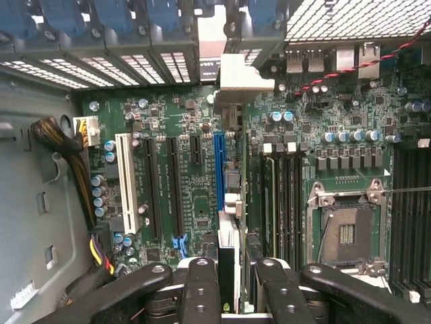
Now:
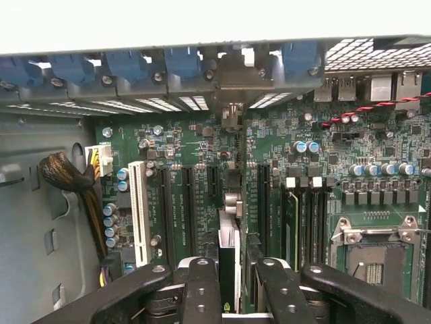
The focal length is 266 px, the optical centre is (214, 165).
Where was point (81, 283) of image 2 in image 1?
[71, 248]
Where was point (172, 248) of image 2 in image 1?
[159, 217]
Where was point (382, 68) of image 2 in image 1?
[345, 39]
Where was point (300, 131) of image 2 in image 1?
[275, 102]
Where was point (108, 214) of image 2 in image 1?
[97, 185]
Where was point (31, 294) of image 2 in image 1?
[26, 248]
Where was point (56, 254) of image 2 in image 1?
[48, 216]
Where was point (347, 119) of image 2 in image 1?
[317, 89]
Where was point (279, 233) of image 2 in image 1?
[259, 199]
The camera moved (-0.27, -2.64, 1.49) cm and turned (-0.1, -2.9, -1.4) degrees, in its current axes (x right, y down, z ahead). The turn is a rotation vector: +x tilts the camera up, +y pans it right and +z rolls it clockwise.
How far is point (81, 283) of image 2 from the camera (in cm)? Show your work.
Match in image 1: (71, 248)
Lens distortion: small
Without the rotation = (71, 248) rotated by (0.1, 2.9, 1.4) degrees = (86, 242)
Shift in y = 242 - 283 = -41 px
Pixels from centre = 242 - 165 = 77 px
Depth = (focal length * move down - pixels from centre * move ahead) / shift = (266 * (-2.64) - 77 * 1.49) / (-41) = (-702.24 - 114.73) / (-41) = -816.97 / (-41) = 19.9 cm
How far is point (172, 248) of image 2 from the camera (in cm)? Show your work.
Match in image 1: (159, 217)
Lens distortion: small
Without the rotation = (159, 217) rotated by (0.1, 2.9, 1.4) degrees = (172, 215)
Shift in y = 215 - 248 = -33 px
Pixels from centre = 215 - 165 = 50 px
Depth = (focal length * move down - pixels from centre * move ahead) / shift = (266 * (-2.64) - 50 * 1.49) / (-33) = (-702.24 - 74.5) / (-33) = -776.74 / (-33) = 23.5 cm
